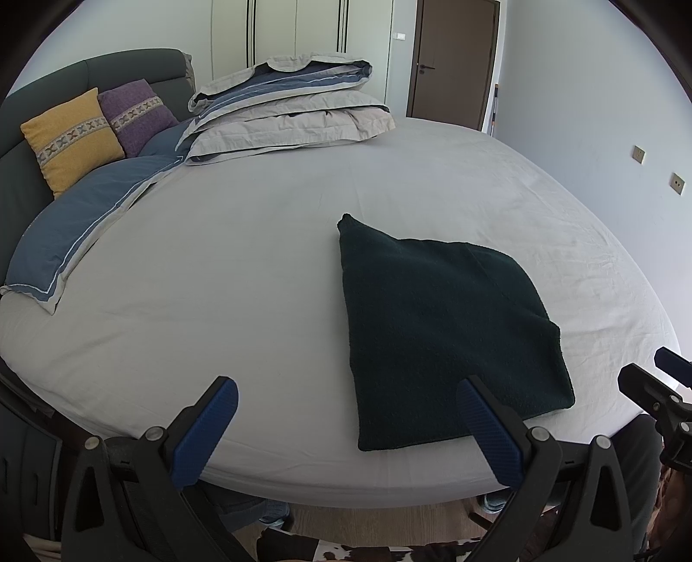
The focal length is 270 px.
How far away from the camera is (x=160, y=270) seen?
34.3 centimetres

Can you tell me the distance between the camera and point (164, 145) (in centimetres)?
72.0

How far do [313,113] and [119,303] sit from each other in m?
0.736

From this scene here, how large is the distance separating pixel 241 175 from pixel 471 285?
0.583 meters

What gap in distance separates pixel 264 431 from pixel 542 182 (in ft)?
3.438

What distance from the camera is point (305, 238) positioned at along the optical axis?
0.387 meters

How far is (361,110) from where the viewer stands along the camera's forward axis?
67.6cm

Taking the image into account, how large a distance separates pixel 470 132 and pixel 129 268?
5.062ft

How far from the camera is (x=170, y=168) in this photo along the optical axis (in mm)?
656

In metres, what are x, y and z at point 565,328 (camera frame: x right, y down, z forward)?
(0.320, 0.042, 0.286)

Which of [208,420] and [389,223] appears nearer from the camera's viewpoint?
[208,420]

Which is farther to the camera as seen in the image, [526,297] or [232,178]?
[232,178]

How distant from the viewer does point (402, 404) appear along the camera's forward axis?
7.56 inches

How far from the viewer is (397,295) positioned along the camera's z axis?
0.254 metres

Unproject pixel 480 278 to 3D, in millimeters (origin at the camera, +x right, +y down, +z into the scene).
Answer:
(156, -24, 279)

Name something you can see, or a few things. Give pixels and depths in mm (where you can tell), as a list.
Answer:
- blue pillow (78, 229)
- round bed (216, 281): 326 mm
- dark green knitted garment (441, 328): 230 mm

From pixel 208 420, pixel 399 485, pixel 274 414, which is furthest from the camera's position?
pixel 274 414

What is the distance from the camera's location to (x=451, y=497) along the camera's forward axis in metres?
0.180
